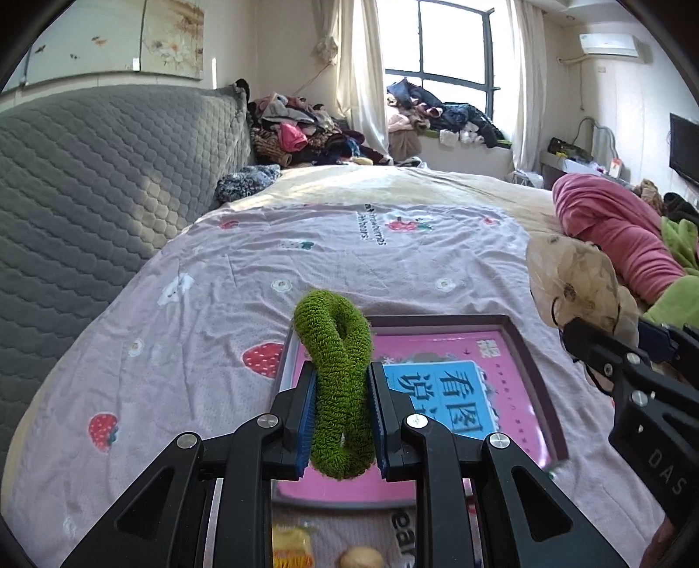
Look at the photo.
The camera sees point (287, 325) at a depth of 380 mm.
Checking point (149, 278) against point (280, 405), the one with less depth is point (280, 405).
The estimated depth of point (329, 87) from the camera is 1844 mm.
Seen from the camera, point (290, 457) lies at a depth of 63 mm.
